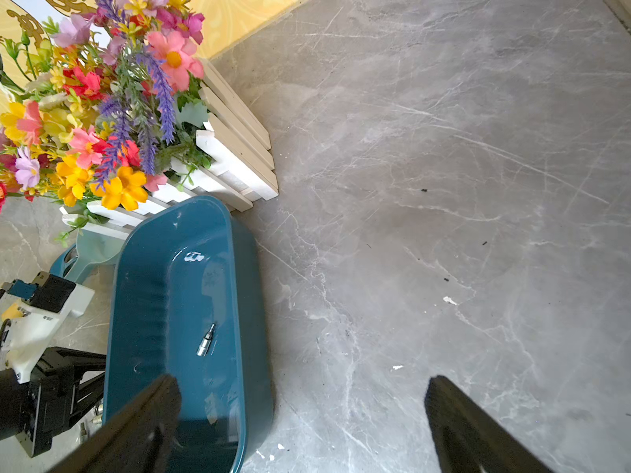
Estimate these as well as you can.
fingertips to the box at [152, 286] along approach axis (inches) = 8.4
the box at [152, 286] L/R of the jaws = left
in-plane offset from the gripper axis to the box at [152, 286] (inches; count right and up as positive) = -7.4, -4.6
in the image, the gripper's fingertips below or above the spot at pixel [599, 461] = above
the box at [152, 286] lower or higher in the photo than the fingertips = higher
